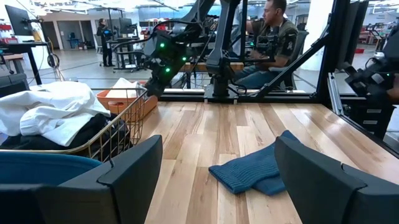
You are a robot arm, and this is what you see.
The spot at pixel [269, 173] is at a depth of 35.4 centimeters.
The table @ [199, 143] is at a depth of 48.5 centimeters.
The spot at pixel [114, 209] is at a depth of 6.0 centimeters.
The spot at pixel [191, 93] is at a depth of 83.3 centimeters.
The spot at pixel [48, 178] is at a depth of 20.1 centimeters.
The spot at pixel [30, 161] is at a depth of 20.0 centimeters.
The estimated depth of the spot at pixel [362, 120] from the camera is 74.4 centimeters.
